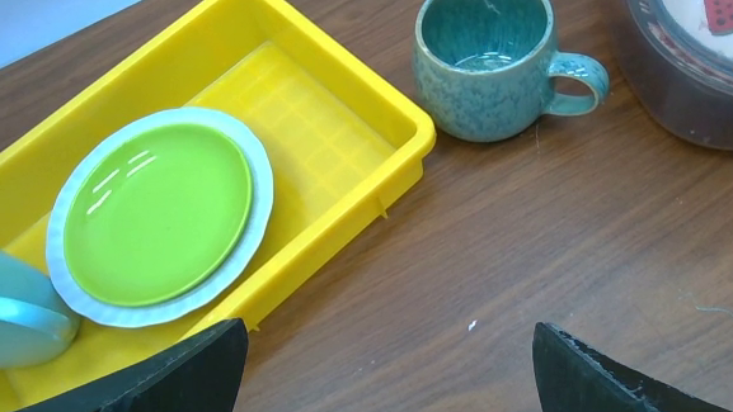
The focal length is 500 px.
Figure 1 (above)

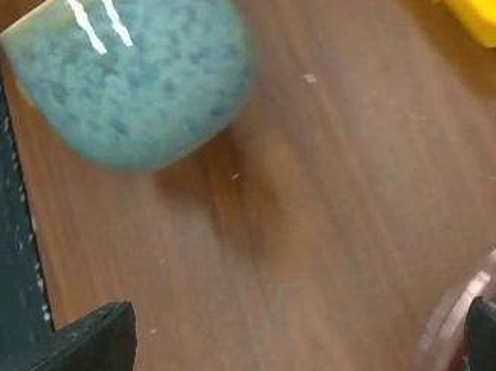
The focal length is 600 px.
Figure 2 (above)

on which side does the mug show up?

left

